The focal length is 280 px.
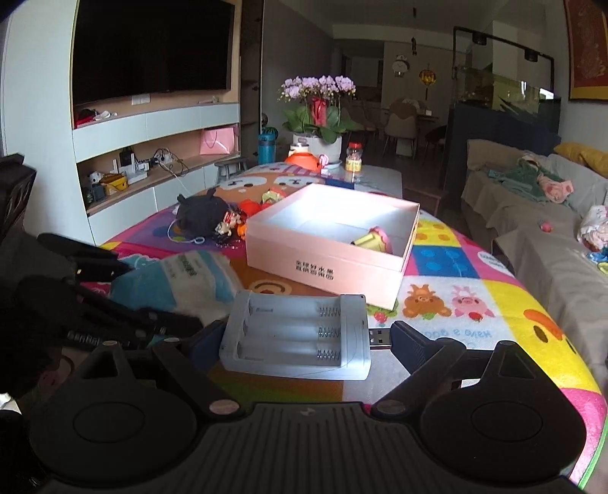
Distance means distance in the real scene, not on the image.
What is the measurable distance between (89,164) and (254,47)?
206.9 cm

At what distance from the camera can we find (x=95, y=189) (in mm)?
1387

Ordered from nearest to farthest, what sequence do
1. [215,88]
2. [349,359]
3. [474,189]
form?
[349,359]
[474,189]
[215,88]

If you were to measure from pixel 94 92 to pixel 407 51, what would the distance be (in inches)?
213.72

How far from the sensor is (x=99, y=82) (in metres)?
1.133

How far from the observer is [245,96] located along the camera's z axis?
8.391ft

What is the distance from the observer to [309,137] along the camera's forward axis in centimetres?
130.6

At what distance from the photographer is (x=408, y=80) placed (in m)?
4.512

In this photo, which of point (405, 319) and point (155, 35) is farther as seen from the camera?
point (155, 35)

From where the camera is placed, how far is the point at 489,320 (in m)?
0.271

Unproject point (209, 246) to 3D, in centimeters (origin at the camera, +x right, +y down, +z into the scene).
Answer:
(-15.3, -1.6, 43.1)

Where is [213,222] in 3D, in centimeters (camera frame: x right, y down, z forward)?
(-14.5, -5.2, 42.6)

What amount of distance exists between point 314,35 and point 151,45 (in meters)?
3.506

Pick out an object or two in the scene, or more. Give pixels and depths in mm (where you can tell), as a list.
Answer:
- orange container (301, 160)
- grey sofa (532, 228): 808 mm
- pink open box (330, 247): 308 mm
- jar (353, 158): 1350 mm
- black plush toy (201, 217): 415 mm
- flower pot (319, 149)

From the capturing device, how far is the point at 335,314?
0.126m

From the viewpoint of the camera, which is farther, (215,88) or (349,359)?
(215,88)

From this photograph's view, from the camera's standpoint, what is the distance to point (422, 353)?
0.095m

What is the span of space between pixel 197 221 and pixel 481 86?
259.9 cm
